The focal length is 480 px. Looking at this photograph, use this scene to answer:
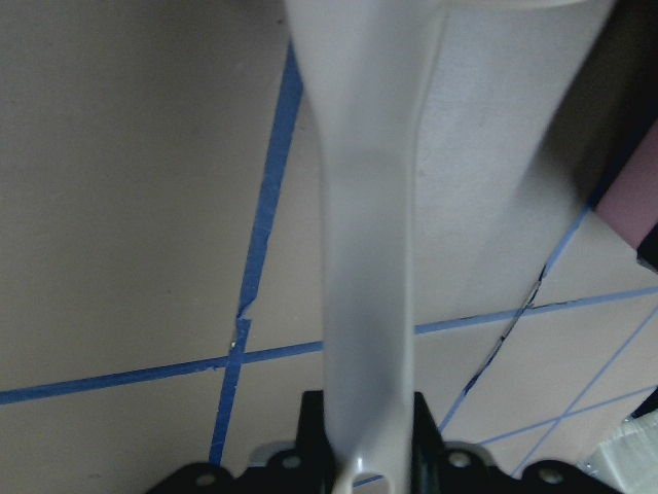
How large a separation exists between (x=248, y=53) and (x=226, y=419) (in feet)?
0.797

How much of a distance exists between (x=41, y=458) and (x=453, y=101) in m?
0.302

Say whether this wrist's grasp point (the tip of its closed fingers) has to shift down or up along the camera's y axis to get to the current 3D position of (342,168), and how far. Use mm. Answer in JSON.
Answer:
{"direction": "up", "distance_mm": 78}

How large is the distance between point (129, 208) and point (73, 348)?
0.281ft

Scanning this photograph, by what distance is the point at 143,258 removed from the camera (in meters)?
0.218

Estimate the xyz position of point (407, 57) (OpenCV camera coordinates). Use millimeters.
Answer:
(18, -47, 116)

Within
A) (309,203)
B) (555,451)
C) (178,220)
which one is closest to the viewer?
(178,220)

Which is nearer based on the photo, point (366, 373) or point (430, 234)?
point (366, 373)

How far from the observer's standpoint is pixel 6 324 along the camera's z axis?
21.1cm

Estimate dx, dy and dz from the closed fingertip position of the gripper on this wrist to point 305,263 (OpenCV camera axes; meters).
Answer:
(-0.027, -0.049, 0.101)

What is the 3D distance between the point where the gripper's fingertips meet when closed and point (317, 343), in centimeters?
15.4

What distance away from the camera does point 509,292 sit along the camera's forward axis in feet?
1.211

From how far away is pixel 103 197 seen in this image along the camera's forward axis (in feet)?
0.631

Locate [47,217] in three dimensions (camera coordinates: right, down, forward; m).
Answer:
(-0.112, -0.012, 0.189)

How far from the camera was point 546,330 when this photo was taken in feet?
1.432

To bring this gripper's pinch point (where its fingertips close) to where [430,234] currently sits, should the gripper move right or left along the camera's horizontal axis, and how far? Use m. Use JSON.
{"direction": "right", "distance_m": 0.047}

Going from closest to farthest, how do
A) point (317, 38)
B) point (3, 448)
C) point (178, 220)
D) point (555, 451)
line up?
point (317, 38), point (178, 220), point (3, 448), point (555, 451)

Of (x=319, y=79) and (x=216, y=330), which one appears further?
(x=216, y=330)

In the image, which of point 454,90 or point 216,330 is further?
point 216,330

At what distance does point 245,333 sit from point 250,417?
9.0 centimetres

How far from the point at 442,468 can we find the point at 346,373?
33mm

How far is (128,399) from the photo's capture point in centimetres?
27.3

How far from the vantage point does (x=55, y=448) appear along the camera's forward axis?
27.5 cm

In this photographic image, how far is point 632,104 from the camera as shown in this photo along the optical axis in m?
0.284

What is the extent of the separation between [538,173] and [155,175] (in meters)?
0.221

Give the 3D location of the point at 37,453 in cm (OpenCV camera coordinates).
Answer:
(-16.8, 11.7, 27.1)

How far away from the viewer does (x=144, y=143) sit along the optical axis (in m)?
0.186
